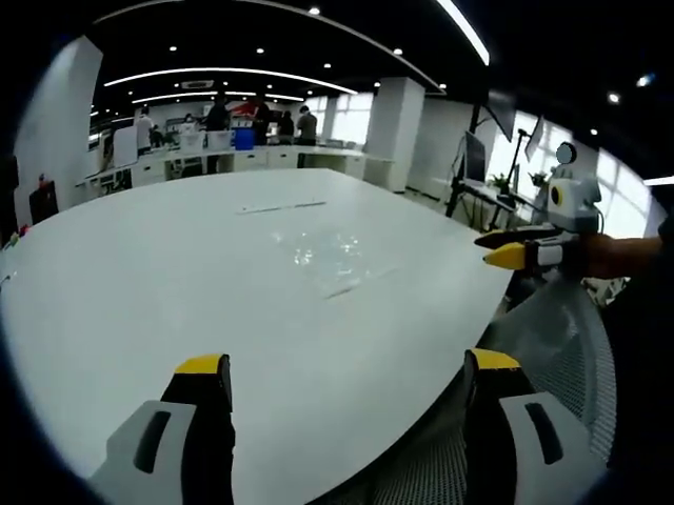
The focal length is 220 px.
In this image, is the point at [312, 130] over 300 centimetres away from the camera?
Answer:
yes
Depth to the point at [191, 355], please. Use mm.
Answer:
approximately 194 millimetres
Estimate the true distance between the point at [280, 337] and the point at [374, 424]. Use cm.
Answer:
approximately 14.9 centimetres
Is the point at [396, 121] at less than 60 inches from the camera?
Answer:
no
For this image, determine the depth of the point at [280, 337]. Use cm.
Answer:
approximately 25.2 centimetres
